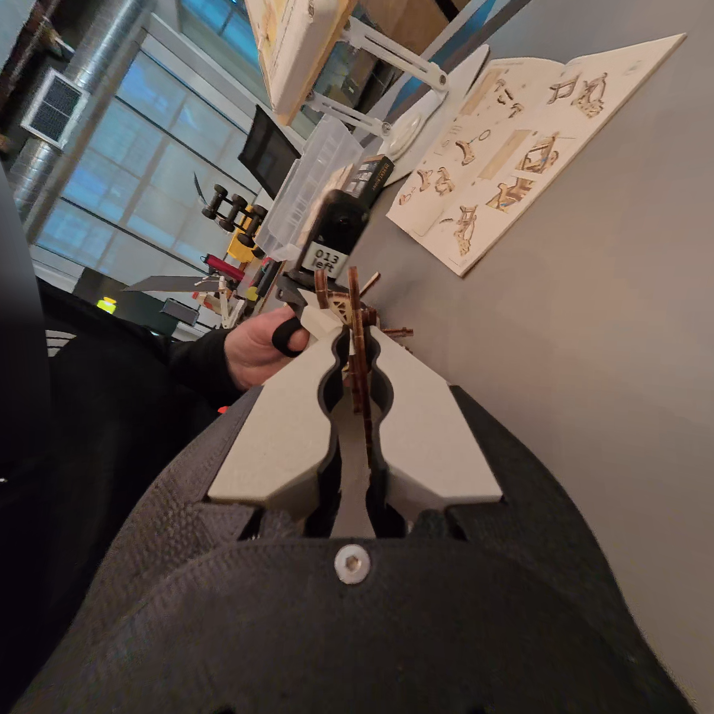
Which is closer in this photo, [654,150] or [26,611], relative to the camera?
[654,150]

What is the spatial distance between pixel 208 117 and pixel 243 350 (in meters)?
5.798

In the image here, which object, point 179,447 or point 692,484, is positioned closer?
point 692,484

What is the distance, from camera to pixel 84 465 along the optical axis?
23.1 centimetres

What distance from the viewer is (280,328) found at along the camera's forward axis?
24.5 centimetres

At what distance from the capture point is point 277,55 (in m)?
0.416

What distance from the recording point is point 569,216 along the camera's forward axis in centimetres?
17.4

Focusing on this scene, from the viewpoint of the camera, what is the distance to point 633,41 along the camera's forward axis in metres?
0.189

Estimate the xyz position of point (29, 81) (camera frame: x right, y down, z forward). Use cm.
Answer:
(-337.4, -283.4, 308.3)

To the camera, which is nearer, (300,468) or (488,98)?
(300,468)

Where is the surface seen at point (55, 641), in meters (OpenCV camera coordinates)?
(-0.175, 0.166, 0.175)

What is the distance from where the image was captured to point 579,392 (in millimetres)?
132

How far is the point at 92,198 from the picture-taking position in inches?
159.58

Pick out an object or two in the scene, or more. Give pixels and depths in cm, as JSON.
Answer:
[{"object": "grey worktop", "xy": [579, 386], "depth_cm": 13.3}]

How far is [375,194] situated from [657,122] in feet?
1.119

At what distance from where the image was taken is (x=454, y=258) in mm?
242

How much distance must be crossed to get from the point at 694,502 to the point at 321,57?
18.57 inches

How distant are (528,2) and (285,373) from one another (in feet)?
1.636
